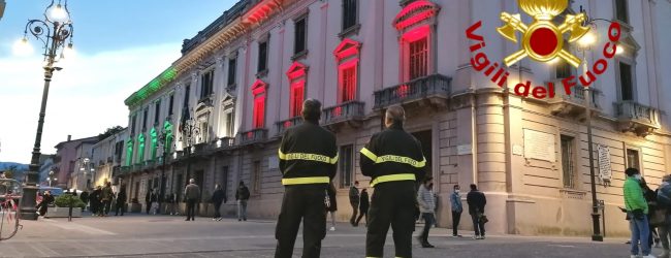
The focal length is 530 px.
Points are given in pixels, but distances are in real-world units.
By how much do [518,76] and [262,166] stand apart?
15566mm

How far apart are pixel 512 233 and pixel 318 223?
46.0 ft

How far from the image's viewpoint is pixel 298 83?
2819 centimetres

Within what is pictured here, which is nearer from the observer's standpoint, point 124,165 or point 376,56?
point 376,56

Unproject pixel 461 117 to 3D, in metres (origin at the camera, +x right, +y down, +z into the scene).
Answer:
(4.43, -0.42, 18.69)

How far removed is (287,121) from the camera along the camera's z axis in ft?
90.9

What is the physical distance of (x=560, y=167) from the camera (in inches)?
769

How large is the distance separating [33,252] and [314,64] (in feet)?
67.4

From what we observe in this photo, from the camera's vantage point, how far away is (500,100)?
18.3 metres

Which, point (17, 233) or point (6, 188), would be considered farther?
point (17, 233)

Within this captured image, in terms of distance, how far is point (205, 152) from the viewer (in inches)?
1403

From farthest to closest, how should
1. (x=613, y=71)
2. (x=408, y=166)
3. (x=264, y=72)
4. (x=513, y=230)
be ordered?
1. (x=264, y=72)
2. (x=613, y=71)
3. (x=513, y=230)
4. (x=408, y=166)

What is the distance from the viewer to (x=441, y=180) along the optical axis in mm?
19078

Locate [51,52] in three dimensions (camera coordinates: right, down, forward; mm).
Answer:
(-9711, -2626, 18219)

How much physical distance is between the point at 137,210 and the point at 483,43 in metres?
29.9

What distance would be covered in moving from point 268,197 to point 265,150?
2.81m

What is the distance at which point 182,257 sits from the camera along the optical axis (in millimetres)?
7129

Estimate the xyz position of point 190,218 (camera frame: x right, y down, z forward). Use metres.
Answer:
(-6.25, 3.85, 22.98)

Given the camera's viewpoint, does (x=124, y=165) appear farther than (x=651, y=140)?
Yes

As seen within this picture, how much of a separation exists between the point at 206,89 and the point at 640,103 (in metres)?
27.7

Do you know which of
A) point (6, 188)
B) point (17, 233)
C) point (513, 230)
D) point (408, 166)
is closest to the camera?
point (408, 166)

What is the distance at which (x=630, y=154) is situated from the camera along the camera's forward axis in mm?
22891

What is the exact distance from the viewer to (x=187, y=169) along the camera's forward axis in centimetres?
3697
